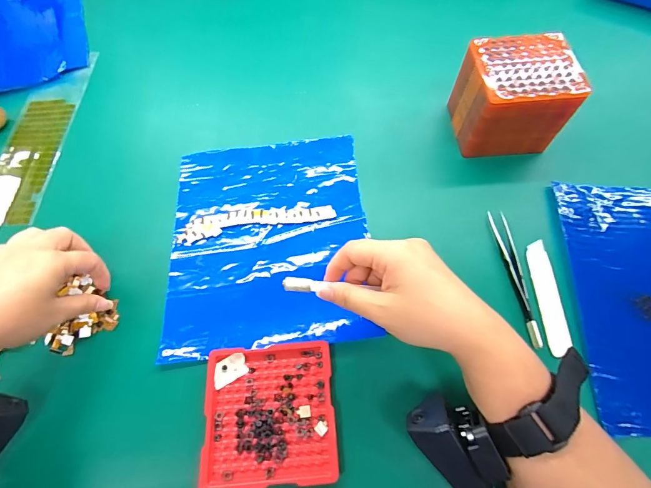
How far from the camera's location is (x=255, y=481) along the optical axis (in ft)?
0.839

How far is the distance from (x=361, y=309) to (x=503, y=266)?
158 mm

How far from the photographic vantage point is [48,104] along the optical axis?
0.460m

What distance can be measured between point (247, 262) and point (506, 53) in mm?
318

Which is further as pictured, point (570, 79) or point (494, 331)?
point (570, 79)

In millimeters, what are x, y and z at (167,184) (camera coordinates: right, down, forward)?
(-171, -64, 379)

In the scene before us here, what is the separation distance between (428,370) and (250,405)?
0.479 feet

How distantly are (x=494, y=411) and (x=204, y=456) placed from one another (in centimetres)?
20.6

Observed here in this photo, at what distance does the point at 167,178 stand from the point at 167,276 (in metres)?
0.114

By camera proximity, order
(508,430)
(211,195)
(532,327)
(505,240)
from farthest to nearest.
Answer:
1. (211,195)
2. (505,240)
3. (532,327)
4. (508,430)

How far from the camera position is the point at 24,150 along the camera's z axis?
0.426m

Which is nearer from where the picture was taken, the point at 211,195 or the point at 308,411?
the point at 308,411

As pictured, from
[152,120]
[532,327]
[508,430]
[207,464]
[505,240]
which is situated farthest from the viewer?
[152,120]

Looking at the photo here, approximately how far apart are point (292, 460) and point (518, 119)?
352mm

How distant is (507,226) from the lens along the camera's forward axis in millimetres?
333

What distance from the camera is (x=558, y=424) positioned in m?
0.203

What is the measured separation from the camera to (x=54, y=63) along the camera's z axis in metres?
0.474

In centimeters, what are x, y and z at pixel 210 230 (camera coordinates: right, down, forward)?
(-11.7, -1.4, 35.6)

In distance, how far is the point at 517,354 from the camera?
211mm

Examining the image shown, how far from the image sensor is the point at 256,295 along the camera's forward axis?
13.00 inches

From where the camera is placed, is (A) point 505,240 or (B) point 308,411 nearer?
(B) point 308,411

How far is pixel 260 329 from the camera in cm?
31.5

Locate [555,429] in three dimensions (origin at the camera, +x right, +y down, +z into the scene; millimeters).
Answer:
(133, 107, 204)
